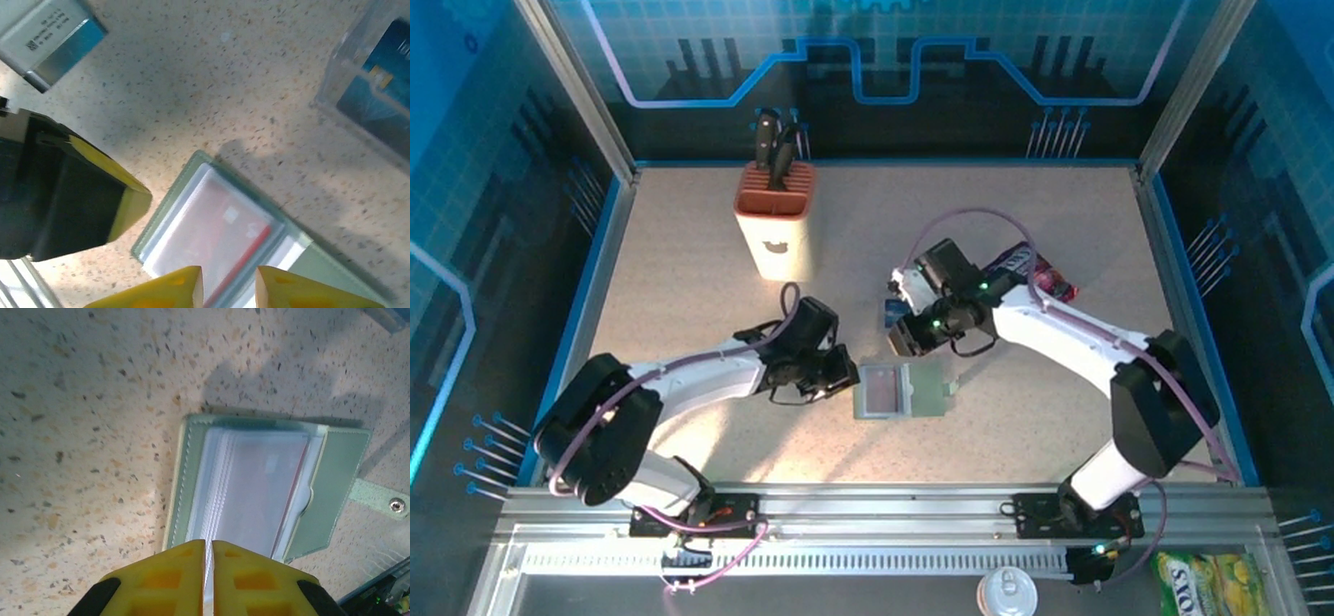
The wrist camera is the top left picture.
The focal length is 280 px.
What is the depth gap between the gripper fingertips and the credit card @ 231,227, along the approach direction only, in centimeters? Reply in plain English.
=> The credit card @ 231,227 lies ahead of the gripper tips, along the gripper axis, by 9 cm.
